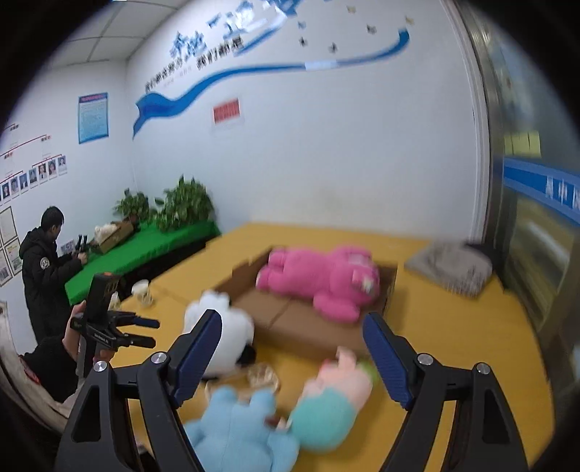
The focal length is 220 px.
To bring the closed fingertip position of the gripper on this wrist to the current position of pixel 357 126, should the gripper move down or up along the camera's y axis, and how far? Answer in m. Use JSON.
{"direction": "up", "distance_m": 0.614}

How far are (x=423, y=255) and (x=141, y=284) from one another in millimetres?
966

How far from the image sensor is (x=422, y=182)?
0.86m

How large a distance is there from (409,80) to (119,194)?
106.80 inches

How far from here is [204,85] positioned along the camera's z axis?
43.52 inches

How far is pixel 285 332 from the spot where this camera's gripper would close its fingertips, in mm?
299

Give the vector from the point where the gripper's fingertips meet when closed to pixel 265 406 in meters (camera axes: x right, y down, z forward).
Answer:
(-0.037, 0.176, 0.123)

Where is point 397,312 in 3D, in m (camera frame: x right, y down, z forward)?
(0.259, 0.149, 0.494)

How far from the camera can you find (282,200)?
1.26 meters

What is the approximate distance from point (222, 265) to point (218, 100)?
1064mm

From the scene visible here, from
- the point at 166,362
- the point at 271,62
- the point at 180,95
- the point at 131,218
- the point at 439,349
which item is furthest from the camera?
the point at 131,218

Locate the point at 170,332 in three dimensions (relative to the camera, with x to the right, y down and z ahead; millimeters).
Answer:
(-334, 221, 521)

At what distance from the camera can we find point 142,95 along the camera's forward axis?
139.7 centimetres

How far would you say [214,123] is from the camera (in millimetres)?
1221

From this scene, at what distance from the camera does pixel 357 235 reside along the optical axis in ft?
3.06

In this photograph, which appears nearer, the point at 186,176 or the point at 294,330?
the point at 294,330

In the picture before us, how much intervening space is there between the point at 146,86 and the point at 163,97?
0.39 meters

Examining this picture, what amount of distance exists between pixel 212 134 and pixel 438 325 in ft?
5.02

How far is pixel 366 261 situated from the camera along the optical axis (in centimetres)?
51.3

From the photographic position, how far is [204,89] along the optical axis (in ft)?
3.68

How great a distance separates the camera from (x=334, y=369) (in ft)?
0.98

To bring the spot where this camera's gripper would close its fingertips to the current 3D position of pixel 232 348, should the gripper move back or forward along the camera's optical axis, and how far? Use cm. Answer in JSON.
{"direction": "forward", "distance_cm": 24.2}

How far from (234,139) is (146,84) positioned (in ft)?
4.42

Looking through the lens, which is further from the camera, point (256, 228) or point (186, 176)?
point (186, 176)

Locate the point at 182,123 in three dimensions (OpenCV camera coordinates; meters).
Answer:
(-0.820, -0.955, 1.335)

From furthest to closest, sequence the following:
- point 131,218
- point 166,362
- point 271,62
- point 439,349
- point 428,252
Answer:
point 131,218 → point 271,62 → point 428,252 → point 439,349 → point 166,362
